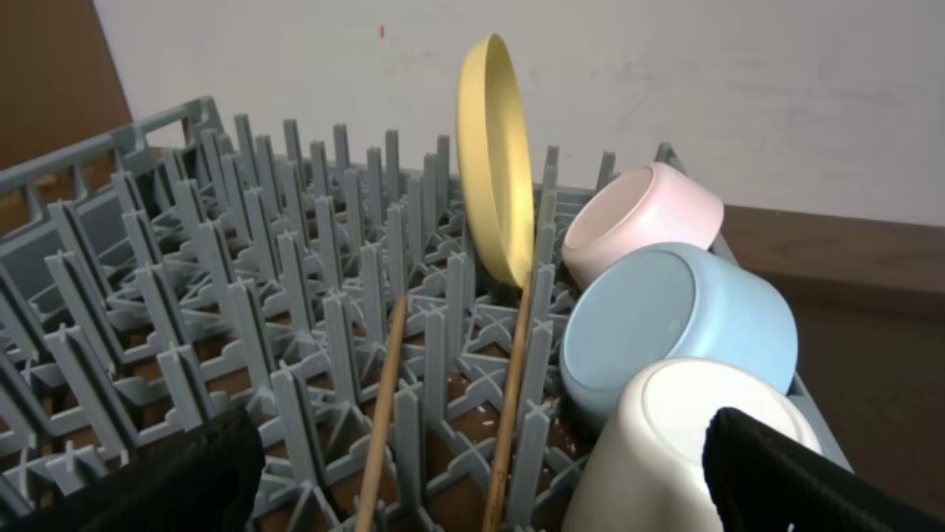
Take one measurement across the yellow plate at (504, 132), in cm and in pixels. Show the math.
Physical size ≈ 15.5 cm
Opposite edges: (479, 43), (509, 284)
Size in the image = √((509 − 479)² + (284 − 43)²) = 243 px
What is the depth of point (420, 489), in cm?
22.9
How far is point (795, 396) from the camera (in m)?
0.19
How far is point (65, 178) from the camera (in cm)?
38.4
